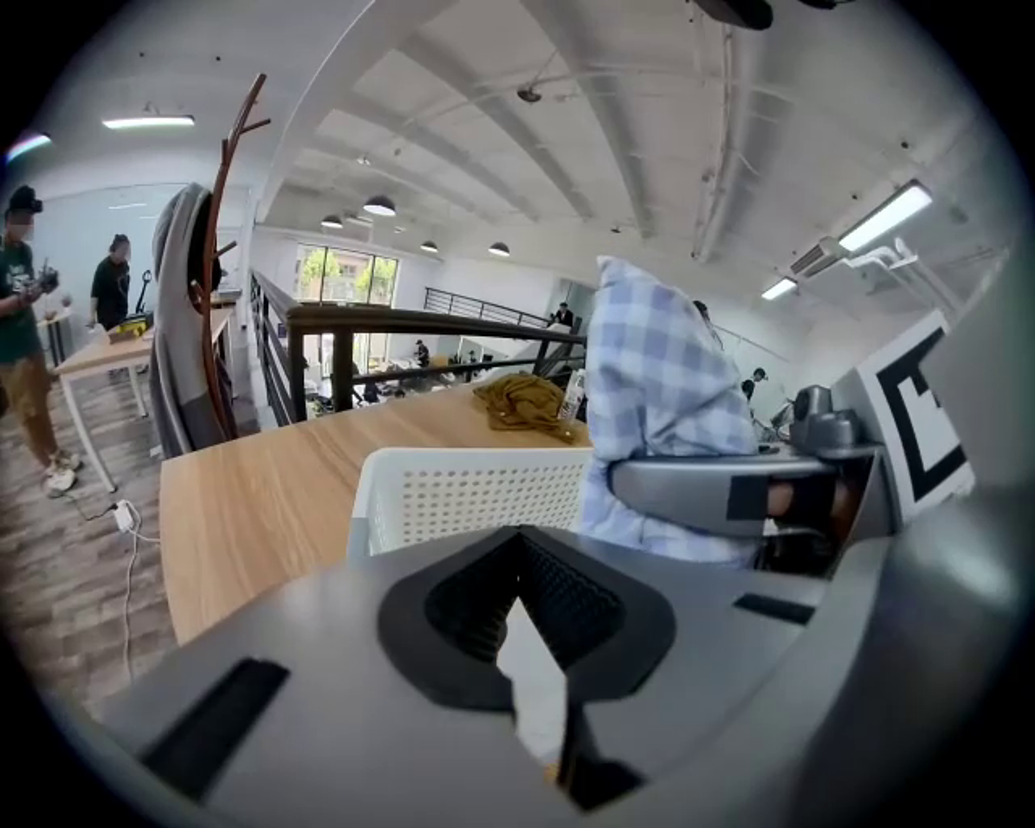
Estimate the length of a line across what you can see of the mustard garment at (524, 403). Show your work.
Actual span ~ 34.1 cm
Edge pixels: (474, 395), (560, 410)
Span in pixels = sqrt((560 - 474)**2 + (410 - 395)**2) = 87 px
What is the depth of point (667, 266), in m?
4.361
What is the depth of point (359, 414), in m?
0.621
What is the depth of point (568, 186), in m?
3.647
